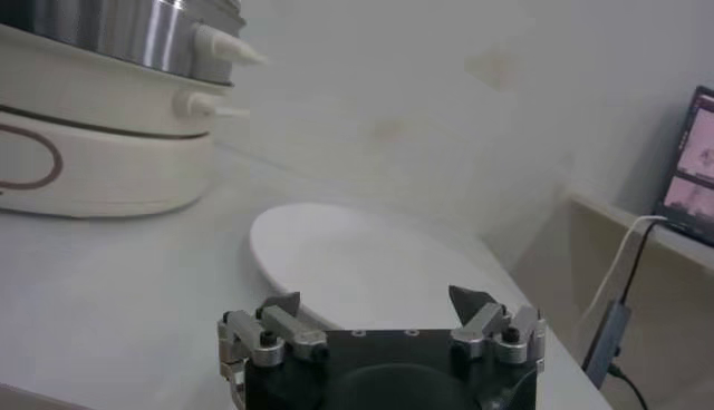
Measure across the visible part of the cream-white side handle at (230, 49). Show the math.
True span ~ 7.1 cm
Endpoints: (196, 36), (264, 63)
Span in the image = sqrt((264 - 196)**2 + (63 - 36)**2) = 73 px
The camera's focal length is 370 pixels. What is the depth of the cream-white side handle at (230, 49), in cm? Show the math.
Distance = focal length * true span / span in the image = 370 * 7.1 / 73 = 36.0 cm
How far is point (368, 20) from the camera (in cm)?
66.6
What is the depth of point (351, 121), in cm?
71.6
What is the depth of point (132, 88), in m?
0.308
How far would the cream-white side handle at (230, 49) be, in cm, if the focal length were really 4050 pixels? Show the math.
Distance = focal length * true span / span in the image = 4050 * 7.1 / 73 = 393.9 cm
